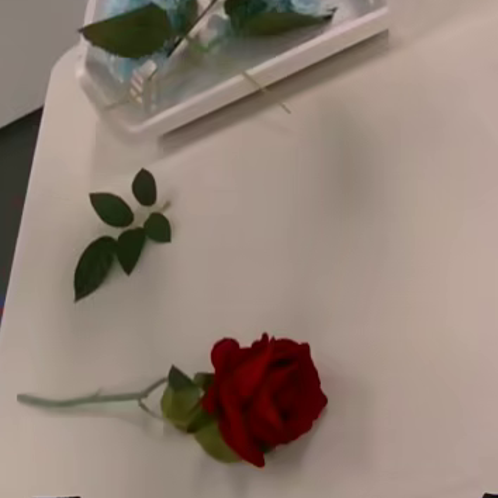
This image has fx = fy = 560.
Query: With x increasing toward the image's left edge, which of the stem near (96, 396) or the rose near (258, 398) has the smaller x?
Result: the rose
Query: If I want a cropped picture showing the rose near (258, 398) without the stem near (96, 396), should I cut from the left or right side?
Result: left
